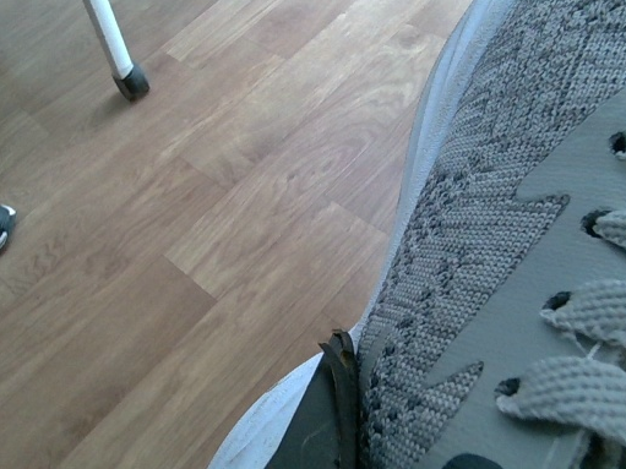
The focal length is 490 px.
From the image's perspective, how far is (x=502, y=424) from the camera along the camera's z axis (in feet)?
0.211

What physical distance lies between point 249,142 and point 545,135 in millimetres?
696

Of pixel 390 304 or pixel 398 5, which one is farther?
pixel 398 5

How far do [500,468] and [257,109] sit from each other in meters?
0.767

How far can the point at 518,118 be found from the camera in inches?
3.46

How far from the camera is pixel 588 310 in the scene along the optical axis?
0.217 ft

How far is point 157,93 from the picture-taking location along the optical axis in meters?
0.828

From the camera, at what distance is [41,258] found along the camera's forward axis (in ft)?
2.253

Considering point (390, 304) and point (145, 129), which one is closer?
point (390, 304)

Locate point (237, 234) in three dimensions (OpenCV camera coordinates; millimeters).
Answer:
(-105, 0, 677)

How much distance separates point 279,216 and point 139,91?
0.340 meters

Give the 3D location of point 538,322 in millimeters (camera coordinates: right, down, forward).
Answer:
(32, 12, 68)

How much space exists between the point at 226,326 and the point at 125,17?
68.5 cm

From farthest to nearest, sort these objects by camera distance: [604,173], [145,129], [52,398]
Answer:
[145,129] > [52,398] > [604,173]

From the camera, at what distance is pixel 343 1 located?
89.9 cm

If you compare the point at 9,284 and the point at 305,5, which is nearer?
the point at 9,284

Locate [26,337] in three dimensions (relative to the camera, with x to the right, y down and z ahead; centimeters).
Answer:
(-37.6, 13.5, 63.2)

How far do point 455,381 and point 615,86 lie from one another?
55mm

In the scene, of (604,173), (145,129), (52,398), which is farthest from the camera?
(145,129)

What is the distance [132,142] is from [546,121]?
2.546ft

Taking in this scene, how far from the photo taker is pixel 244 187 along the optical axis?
0.713 metres

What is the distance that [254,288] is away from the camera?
0.634 metres

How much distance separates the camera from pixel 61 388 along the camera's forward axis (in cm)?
59.5
